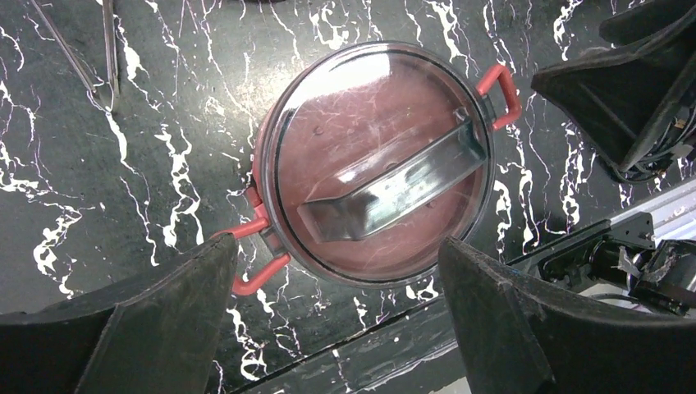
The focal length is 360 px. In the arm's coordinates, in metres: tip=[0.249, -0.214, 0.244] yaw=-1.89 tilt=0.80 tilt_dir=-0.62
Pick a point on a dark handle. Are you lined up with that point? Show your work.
Dark handle: at (394, 185)
Where the gripper would land, going straight down: (315, 225)
Error right in the image ≈ 0.034 m
Error up in the image ≈ 0.023 m
Image right, in the arm's axes = (cos(yaw), sin(yaw)) = (cos(-1.89), sin(-1.89)) = (-0.314, -0.949)
Image up, in the arm's axes = (-sin(yaw), cos(yaw)) = (0.949, -0.314)
Move = error right · image right + error up · image up = 0.034 · (-0.314, -0.949) + 0.023 · (0.949, -0.314) = (0.011, -0.039) m
New position = tip + move = (0.249, -0.214) + (0.011, -0.039) = (0.260, -0.253) m
Length of the move = √(0.011² + (-0.039)²) = 0.041 m
Lined up (within 0.02 m)? 0.041 ≥ 0.02, so no
